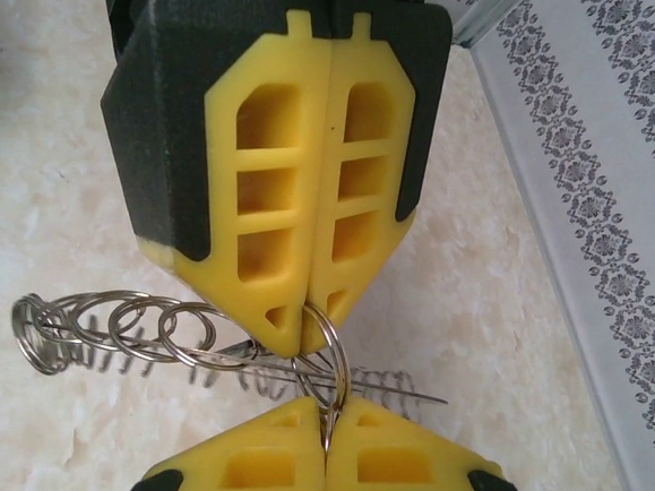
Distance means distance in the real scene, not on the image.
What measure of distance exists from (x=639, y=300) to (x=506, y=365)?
22.0cm

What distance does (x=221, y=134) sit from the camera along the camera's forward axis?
0.215ft

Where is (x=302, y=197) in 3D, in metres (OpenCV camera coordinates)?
(-0.004, -0.008, 0.078)

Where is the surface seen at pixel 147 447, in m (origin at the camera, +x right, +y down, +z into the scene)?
(-0.139, 0.156, 0.337)

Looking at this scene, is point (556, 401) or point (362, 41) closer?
point (362, 41)

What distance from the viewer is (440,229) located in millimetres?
586

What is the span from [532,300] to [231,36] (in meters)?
0.647

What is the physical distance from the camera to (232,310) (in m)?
0.081

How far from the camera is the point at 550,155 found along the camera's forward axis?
713mm

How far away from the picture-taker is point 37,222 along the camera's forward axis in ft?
1.177

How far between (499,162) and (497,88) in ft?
0.549

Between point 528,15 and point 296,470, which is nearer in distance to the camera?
point 296,470

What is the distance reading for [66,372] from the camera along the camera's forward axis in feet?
1.083

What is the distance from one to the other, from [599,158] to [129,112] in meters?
0.728

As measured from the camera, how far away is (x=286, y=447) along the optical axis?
0.230 ft

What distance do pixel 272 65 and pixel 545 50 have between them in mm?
803

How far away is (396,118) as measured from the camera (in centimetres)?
8.4

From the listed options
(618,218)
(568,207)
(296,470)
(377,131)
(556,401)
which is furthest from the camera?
(568,207)

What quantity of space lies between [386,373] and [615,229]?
0.415m

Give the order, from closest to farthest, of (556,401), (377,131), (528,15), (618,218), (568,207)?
(377,131) < (556,401) < (618,218) < (568,207) < (528,15)

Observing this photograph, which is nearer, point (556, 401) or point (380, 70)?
point (380, 70)

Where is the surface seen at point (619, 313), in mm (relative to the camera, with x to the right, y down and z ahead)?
(410, 96, 620)

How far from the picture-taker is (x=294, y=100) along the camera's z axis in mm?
71
